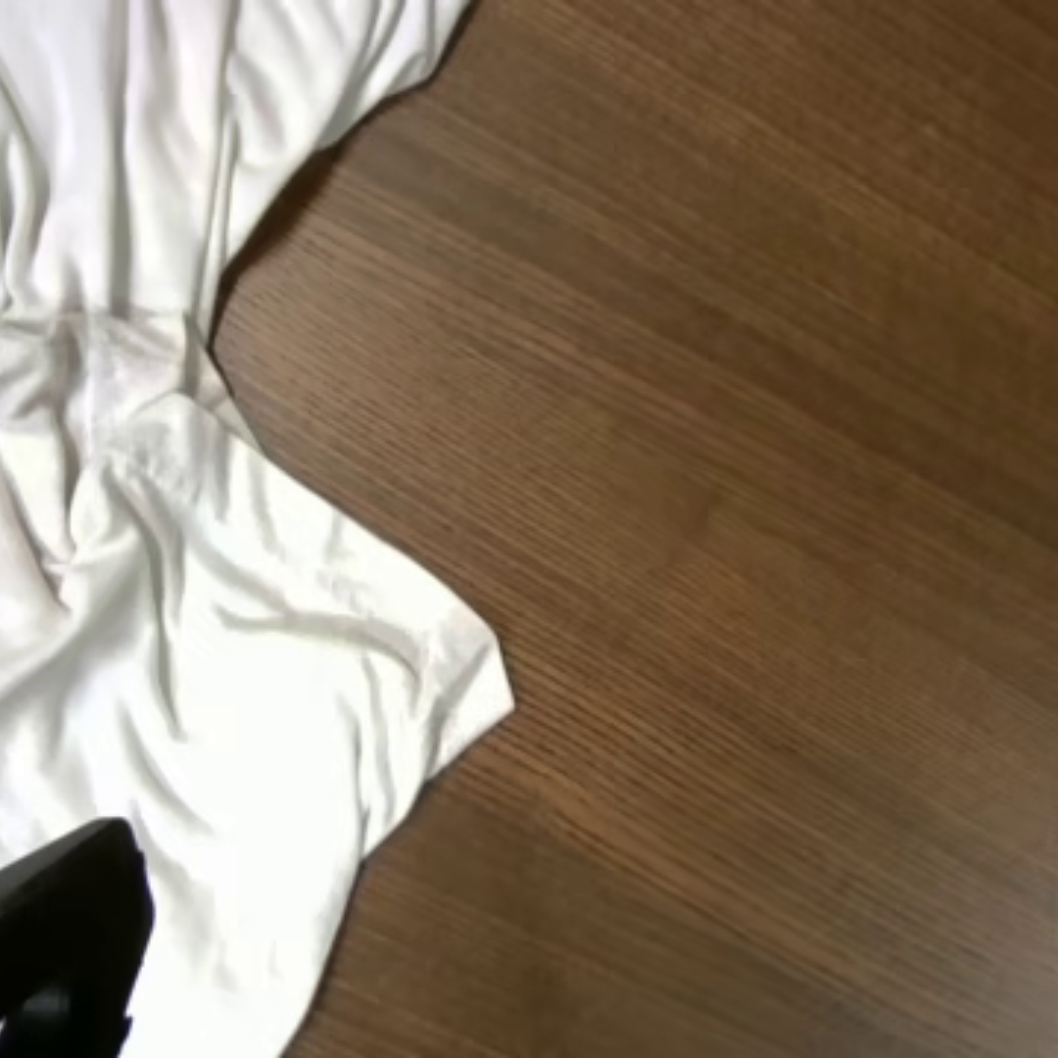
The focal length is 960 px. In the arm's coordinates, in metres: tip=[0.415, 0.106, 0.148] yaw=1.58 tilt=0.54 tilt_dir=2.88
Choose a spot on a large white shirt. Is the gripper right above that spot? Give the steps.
Large white shirt: at (36, 621)
Going straight down, the gripper lands at: (513, 698)
Offset right in the image ~ -0.111 m
Offset up in the image ~ 0.019 m
Image right, in the arm's axes = (cos(yaw), sin(yaw)) = (cos(1.58), sin(1.58)) = (-0.009, 1.000)
Image up, in the arm's axes = (-sin(yaw), cos(yaw)) = (-1.000, -0.009)
Move = offset right * image right + offset up * image up = -0.111 * (-0.009, 1.000) + 0.019 * (-1.000, -0.009) = (-0.018, -0.111) m
Target = tip + move = (0.415, 0.106) + (-0.018, -0.111) = (0.397, -0.005) m
Length of the move = sqrt((-0.018)**2 + (-0.111)**2) = 0.112 m
Lined up (within 0.02 m)? 0.112 >= 0.02, so no
